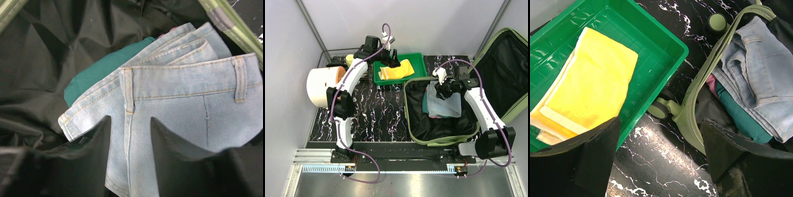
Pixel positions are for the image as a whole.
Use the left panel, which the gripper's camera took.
The left/right gap between the gripper fingers and the teal garment located at (98, 70) measures 4.8 cm left.
Along the gripper's pointing direction, the teal garment located at (98, 70) lies ahead of the fingertips by 10.5 cm.
